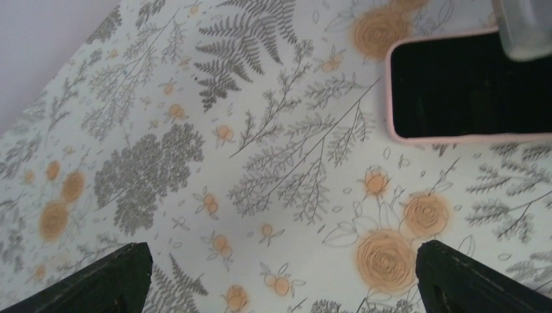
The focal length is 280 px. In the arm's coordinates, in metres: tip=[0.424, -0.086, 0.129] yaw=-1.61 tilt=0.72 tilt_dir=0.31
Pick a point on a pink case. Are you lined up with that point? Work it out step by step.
Pink case: at (502, 137)
Spot straight below the gripper: (330, 238)
Gap right in the picture ≈ 0.117 m
Gap up in the picture ≈ 0.065 m
Picture right, in the arm's axes = (cos(yaw), sin(yaw)) = (cos(-1.61), sin(-1.61)) = (-0.039, -0.999)
Picture up, in the arm's axes = (-sin(yaw), cos(yaw)) = (0.999, -0.039)
Move = gap right × picture right + gap up × picture up = 0.117 × (-0.039, -0.999) + 0.065 × (0.999, -0.039) = (0.060, -0.119) m
Goal = tip + move = (0.424, -0.086) + (0.060, -0.119) = (0.484, -0.205) m
Distance to move = √(0.060² + (-0.119)²) = 0.133 m
Lined up (within 0.02 m)? 0.133 ≥ 0.02, so no
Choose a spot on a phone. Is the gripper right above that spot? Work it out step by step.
Phone: at (470, 96)
Spot straight below the gripper: (330, 238)
Gap right in the picture ≈ 0.101 m
Gap up in the picture ≈ 0.094 m
Picture right, in the arm's axes = (cos(yaw), sin(yaw)) = (cos(-1.61), sin(-1.61)) = (-0.039, -0.999)
Picture up, in the arm's axes = (-sin(yaw), cos(yaw)) = (0.999, -0.039)
Move = gap right × picture right + gap up × picture up = 0.101 × (-0.039, -0.999) + 0.094 × (0.999, -0.039) = (0.090, -0.105) m
Goal = tip + move = (0.424, -0.086) + (0.090, -0.105) = (0.514, -0.191) m
Distance to move = √(0.090² + (-0.105)²) = 0.138 m
Lined up (within 0.02 m)? 0.138 ≥ 0.02, so no
